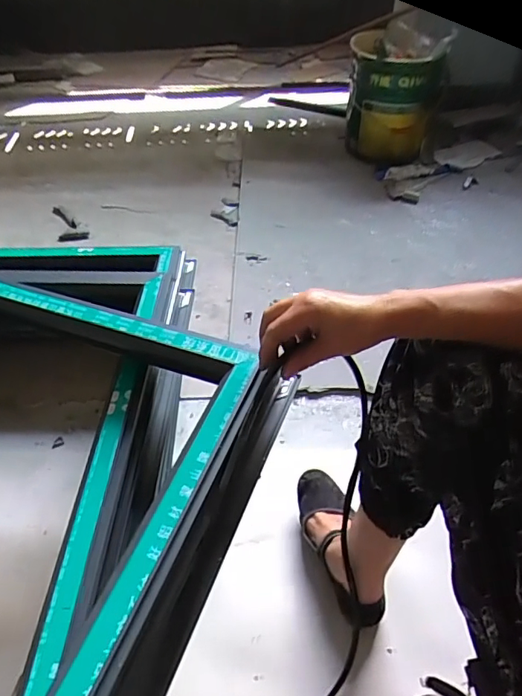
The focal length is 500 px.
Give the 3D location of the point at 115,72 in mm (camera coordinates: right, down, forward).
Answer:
(-643, -1218, 2230)

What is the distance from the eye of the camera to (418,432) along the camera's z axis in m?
0.545

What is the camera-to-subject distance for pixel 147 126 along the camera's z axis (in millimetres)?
1963

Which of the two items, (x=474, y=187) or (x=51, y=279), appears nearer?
(x=51, y=279)

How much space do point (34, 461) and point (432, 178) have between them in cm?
137.8

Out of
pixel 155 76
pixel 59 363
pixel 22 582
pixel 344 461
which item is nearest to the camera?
pixel 22 582

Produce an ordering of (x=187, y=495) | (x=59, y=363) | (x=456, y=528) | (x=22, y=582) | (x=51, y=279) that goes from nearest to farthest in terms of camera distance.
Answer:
(x=187, y=495), (x=456, y=528), (x=51, y=279), (x=22, y=582), (x=59, y=363)

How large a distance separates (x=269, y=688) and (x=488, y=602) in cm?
43.0

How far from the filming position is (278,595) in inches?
32.74

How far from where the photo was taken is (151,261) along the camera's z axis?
3.308 feet

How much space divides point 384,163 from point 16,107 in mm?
1625

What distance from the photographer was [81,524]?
496 millimetres

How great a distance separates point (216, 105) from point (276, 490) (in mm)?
1655

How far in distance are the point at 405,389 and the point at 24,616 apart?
0.707 metres

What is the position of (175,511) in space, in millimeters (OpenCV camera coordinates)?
(-73, 140, 431)

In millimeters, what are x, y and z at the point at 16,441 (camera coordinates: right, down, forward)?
(-511, 195, 1056)

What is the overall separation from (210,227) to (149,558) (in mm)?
1219

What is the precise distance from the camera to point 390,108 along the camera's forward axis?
1.457 m

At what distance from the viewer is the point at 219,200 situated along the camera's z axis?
1.610m

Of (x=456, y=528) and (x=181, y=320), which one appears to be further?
(x=181, y=320)

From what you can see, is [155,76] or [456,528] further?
[155,76]

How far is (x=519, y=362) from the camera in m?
0.480

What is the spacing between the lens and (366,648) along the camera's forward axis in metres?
0.735
